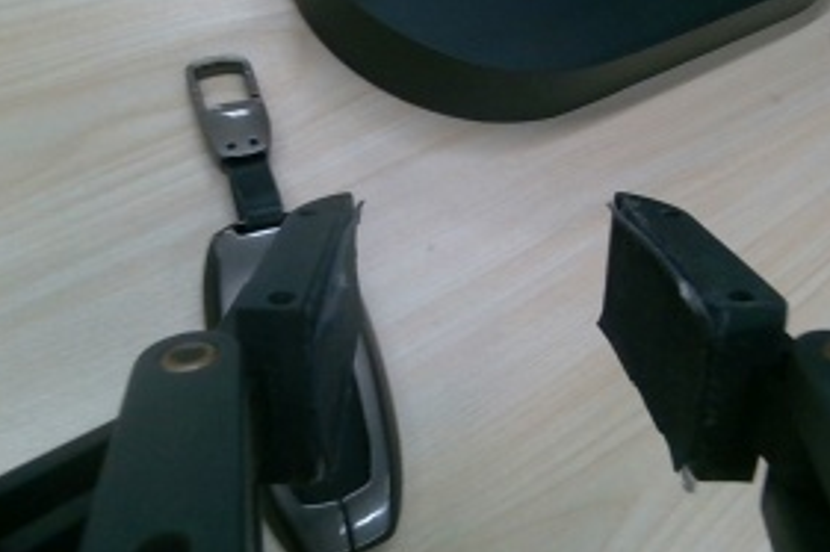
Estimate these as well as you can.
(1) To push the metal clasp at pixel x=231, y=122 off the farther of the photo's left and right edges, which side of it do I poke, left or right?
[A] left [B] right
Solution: [A] left
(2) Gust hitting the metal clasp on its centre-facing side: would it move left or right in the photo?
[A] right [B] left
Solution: [B] left
